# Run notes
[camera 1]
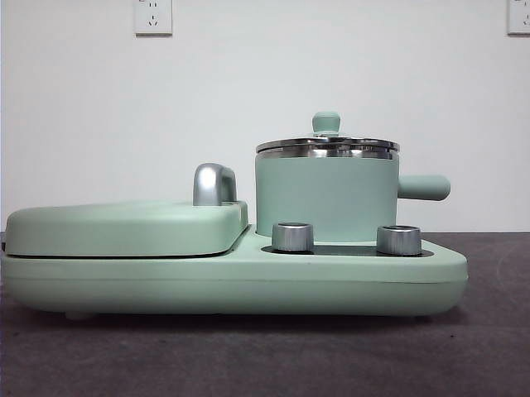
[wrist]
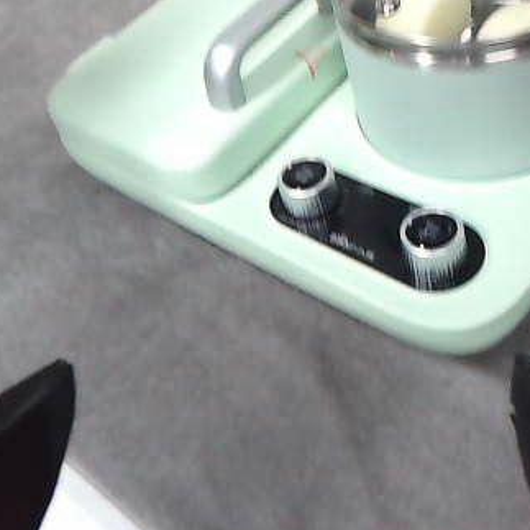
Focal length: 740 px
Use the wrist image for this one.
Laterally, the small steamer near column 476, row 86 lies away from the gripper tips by 9.2 cm to the right.
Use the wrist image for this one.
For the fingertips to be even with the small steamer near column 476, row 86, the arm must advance 26.1 cm.
